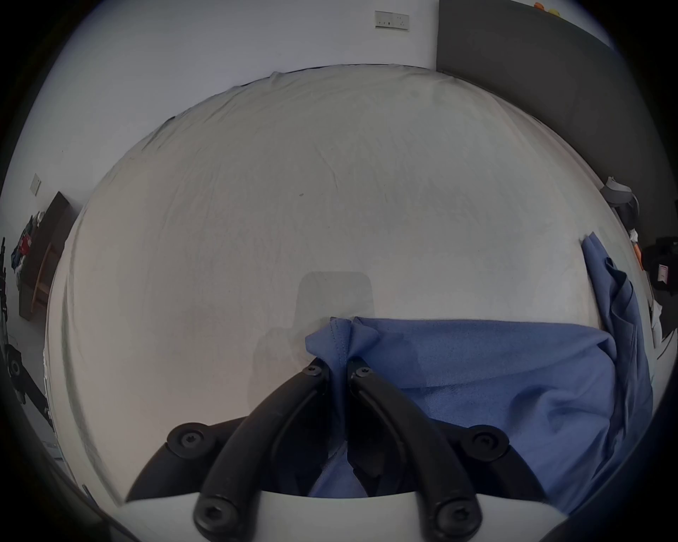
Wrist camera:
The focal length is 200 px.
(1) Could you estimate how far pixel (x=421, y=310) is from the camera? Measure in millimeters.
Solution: 110 mm
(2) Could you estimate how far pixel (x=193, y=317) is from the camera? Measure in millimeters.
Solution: 117 mm
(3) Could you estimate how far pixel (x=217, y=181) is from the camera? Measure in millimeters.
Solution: 186 mm
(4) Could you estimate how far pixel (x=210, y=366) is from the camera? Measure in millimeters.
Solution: 102 mm
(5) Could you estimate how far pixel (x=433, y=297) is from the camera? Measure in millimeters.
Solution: 112 mm
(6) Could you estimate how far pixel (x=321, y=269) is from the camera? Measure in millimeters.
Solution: 126 mm
